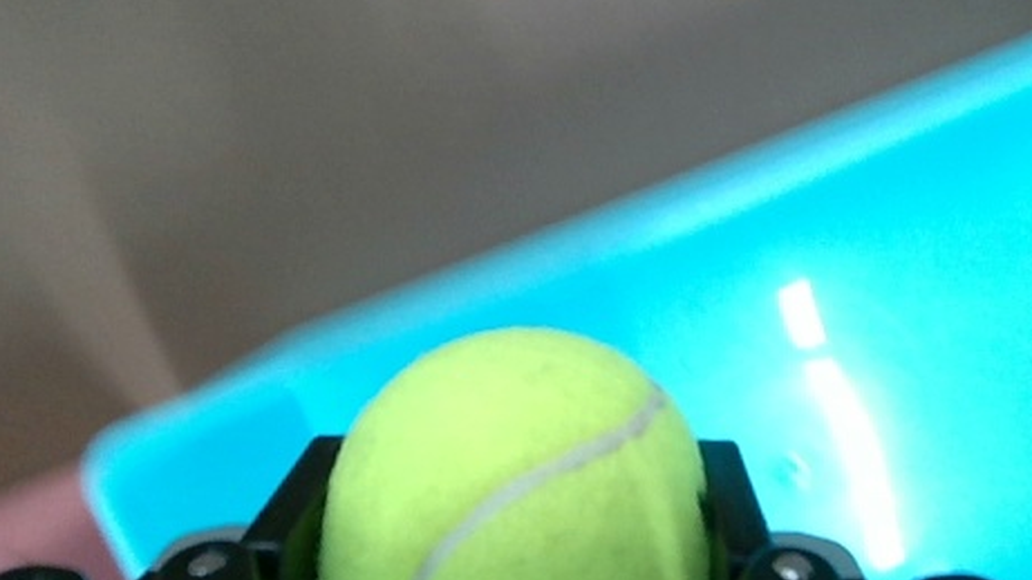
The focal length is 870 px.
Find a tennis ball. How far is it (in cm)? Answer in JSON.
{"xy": [516, 549], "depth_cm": 11.9}
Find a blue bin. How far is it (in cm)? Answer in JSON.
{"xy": [981, 310], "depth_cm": 30.5}
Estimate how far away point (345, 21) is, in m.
0.287
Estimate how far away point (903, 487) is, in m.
0.310
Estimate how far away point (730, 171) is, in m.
0.296
